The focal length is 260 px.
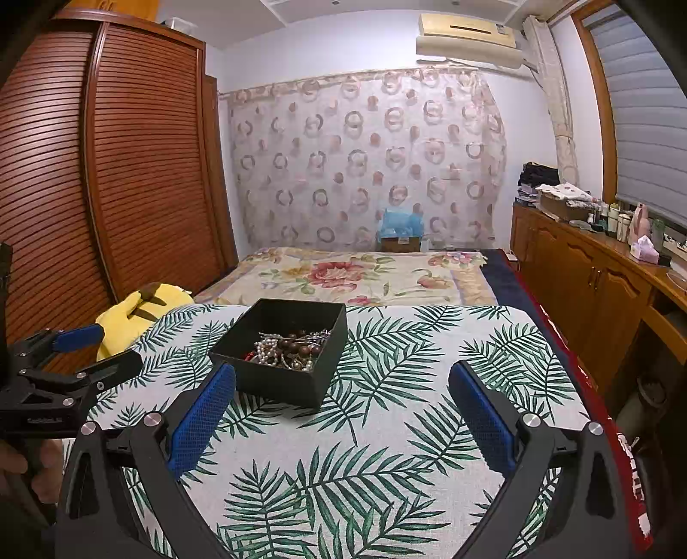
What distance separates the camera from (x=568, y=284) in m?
1.099

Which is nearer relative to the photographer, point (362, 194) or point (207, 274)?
point (207, 274)

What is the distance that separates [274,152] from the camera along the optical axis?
1966 mm

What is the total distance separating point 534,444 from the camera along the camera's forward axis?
0.048 m

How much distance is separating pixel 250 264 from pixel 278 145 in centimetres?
121.1

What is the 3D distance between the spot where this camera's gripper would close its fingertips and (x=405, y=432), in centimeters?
14.5

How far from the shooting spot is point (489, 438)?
66 mm

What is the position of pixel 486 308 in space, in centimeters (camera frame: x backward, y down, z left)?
(-38.6, 2.9, -23.5)

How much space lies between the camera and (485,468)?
0.166 m

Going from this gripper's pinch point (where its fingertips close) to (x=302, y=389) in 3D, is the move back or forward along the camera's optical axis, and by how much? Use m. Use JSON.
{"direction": "forward", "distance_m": 0.114}

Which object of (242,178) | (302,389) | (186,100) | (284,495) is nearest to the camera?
(284,495)

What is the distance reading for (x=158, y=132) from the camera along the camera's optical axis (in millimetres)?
794

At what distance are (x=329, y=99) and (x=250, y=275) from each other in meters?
1.565

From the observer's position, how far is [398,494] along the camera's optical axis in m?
0.163

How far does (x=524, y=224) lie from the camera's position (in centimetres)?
164.5

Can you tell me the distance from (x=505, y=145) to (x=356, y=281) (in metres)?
1.716

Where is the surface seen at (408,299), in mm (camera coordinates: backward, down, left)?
(-1014, 34, -258)

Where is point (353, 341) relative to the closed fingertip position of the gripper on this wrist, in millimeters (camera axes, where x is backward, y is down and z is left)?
(-227, 32, -14)

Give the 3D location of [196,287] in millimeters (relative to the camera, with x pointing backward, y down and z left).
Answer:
(-1196, -15, 732)

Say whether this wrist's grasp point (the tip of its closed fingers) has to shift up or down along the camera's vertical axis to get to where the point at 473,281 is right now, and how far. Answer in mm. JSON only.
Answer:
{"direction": "up", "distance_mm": 77}

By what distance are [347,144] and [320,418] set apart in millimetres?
2070

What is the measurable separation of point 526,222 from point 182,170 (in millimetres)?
2252

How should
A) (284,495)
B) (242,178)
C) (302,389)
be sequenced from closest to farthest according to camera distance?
(284,495), (302,389), (242,178)

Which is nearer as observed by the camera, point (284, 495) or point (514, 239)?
point (284, 495)

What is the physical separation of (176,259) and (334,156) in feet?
4.787

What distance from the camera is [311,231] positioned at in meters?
2.229

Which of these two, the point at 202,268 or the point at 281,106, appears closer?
the point at 202,268
